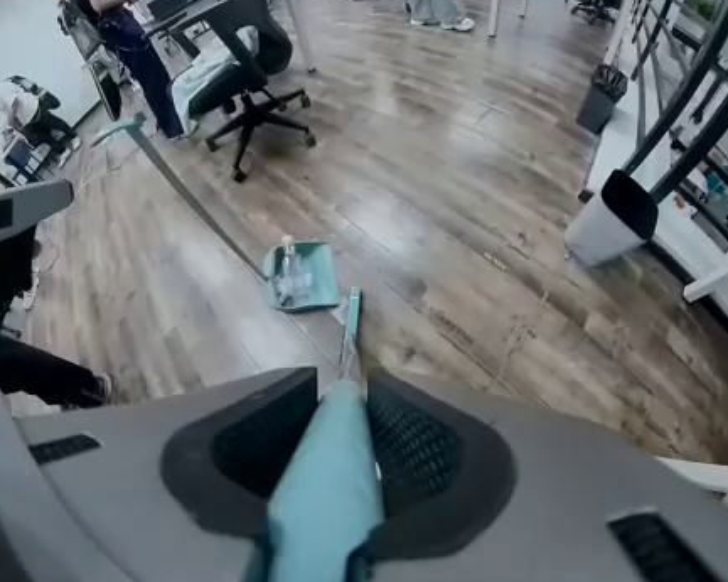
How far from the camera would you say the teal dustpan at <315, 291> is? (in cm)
Approx. 86 centimeters
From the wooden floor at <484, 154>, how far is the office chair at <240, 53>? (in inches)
Approx. 42 inches
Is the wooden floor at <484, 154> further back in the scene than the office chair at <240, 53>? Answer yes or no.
Yes
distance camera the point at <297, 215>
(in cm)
Approx. 97 centimeters
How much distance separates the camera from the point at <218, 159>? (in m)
Approx. 1.16 meters
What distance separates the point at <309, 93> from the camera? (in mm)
Approx. 1243 millimeters
